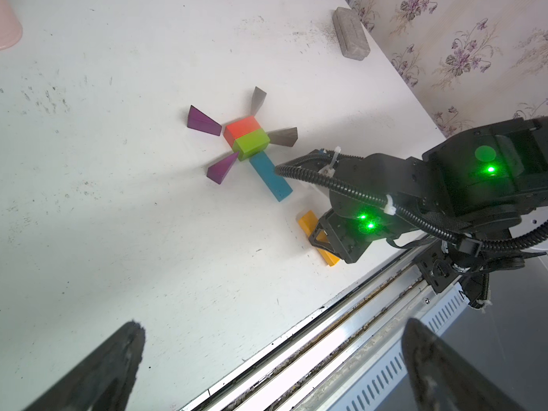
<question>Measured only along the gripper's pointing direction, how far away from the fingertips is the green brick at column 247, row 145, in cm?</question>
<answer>37.6 cm</answer>
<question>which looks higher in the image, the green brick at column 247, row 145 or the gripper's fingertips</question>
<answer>the green brick at column 247, row 145</answer>
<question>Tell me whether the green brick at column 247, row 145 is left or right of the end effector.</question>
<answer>left</answer>
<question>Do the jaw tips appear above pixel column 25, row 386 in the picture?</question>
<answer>yes</answer>
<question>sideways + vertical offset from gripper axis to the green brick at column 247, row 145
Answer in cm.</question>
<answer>left 4.4 cm, down 6.2 cm</answer>
